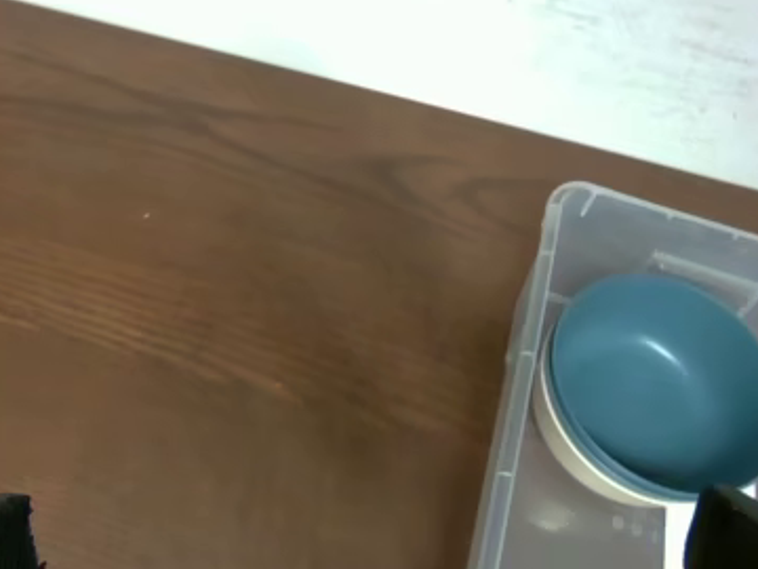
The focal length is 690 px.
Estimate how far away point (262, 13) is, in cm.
67.2
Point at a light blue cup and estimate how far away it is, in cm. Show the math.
Position in the image: (660, 390)
Endpoints: (661, 277), (661, 504)
Size in pixels = 504 - 277 = 227 px
Actual size ≈ 16.0 cm
Depth = focal length * actual size / size in pixels = 690 * 16.0 / 227 = 48.6 cm
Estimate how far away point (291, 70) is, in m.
0.725
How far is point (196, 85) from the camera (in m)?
0.699
